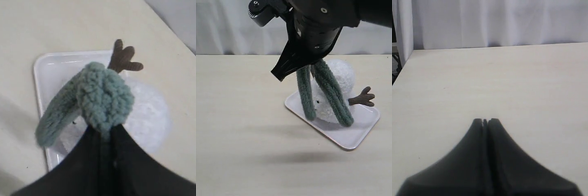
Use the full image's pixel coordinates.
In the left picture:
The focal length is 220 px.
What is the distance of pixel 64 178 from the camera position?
6.7 centimetres

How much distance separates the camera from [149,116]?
253mm

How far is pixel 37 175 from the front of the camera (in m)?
0.366

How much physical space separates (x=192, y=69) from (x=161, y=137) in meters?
0.404

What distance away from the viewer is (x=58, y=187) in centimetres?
6.1

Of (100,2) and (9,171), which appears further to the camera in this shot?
(100,2)

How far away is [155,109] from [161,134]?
30mm

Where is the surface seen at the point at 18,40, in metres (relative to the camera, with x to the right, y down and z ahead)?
(-0.136, -0.098, 0.378)

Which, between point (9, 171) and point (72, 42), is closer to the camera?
point (9, 171)

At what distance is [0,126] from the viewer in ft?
1.143

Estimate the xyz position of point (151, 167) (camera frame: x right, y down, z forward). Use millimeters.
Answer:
(17, 22, 73)

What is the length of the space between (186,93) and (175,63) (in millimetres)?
82

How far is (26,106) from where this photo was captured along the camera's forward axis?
0.372m

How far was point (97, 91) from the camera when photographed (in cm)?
11.6

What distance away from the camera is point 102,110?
0.115 metres

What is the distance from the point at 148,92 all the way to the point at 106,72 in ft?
0.528
